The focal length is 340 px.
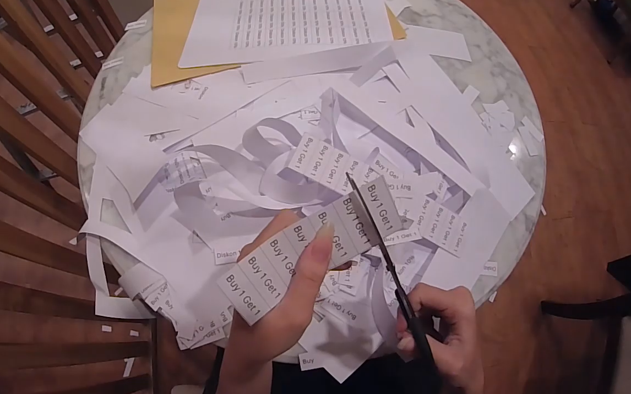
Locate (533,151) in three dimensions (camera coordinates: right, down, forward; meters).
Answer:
(0.303, -0.063, 0.396)

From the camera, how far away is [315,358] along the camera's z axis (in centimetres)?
31.2

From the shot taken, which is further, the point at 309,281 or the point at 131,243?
the point at 131,243

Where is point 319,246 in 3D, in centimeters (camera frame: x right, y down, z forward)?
(0.3, 3.0, 20.5)

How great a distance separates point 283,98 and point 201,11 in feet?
0.787

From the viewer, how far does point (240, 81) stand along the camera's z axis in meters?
0.419

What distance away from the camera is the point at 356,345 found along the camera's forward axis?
12.54 inches

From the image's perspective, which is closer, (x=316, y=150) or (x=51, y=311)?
(x=316, y=150)

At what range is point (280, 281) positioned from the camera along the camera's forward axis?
0.210 m

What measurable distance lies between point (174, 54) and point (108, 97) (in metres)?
0.119

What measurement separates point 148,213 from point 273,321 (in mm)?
224

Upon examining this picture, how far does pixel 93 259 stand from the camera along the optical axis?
1.131 feet

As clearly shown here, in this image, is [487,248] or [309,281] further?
[487,248]

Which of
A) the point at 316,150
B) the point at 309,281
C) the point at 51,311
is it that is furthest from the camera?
the point at 51,311

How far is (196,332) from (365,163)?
24.4 centimetres

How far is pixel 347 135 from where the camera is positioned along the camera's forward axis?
388mm

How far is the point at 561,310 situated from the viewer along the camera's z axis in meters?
0.925

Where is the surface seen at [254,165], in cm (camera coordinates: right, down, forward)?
(-6.6, -3.5, 36.8)

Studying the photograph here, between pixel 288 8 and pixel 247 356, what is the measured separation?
480 mm

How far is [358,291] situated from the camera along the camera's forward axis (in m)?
0.334

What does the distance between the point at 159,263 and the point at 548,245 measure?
1.250 meters

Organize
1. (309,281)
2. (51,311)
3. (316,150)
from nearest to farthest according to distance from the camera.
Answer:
(309,281) → (316,150) → (51,311)

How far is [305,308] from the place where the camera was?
20.4cm
